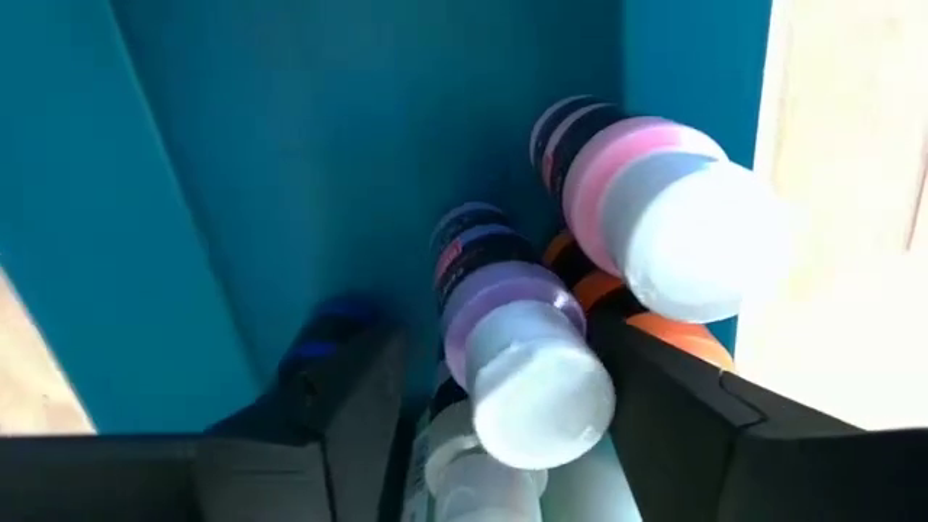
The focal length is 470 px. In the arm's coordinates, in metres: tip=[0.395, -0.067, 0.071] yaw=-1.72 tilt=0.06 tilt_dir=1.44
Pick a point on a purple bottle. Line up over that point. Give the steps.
Purple bottle: at (511, 337)
Spot straight below the gripper: (507, 337)
Offset right in the picture ≈ -0.001 m
Offset up in the picture ≈ 0.014 m
Picture right, in the arm's axes = (cos(yaw), sin(yaw)) = (cos(-1.72), sin(-1.72)) = (-0.149, -0.989)
Picture up, in the arm's axes = (-sin(yaw), cos(yaw)) = (0.989, -0.149)
Move = offset right * picture right + offset up * picture up = -0.001 * (-0.149, -0.989) + 0.014 * (0.989, -0.149) = (0.014, -0.001) m
New position = tip + move = (0.395, -0.067) + (0.014, -0.001) = (0.409, -0.068) m
Distance to move = sqrt(0.014^2 + (-0.001)^2) = 0.014 m
Lined up before moving (within 0.02 m)? 0.014 < 0.02, so yes
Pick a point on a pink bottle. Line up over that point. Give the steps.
Pink bottle: at (637, 183)
Spot straight below the gripper: (507, 337)
Offset right in the picture ≈ 0.021 m
Offset up in the picture ≈ 0.039 m
Picture right, in the arm's axes = (cos(yaw), sin(yaw)) = (cos(-1.72), sin(-1.72)) = (-0.149, -0.989)
Picture up, in the arm's axes = (-sin(yaw), cos(yaw)) = (0.989, -0.149)
Move = offset right * picture right + offset up * picture up = 0.021 * (-0.149, -0.989) + 0.039 * (0.989, -0.149) = (0.035, -0.027) m
New position = tip + move = (0.395, -0.067) + (0.035, -0.027) = (0.430, -0.094) m
Distance to move = sqrt(0.035^2 + (-0.027)^2) = 0.044 m
Lined up before moving (within 0.02 m)? 0.044 >= 0.02, so no
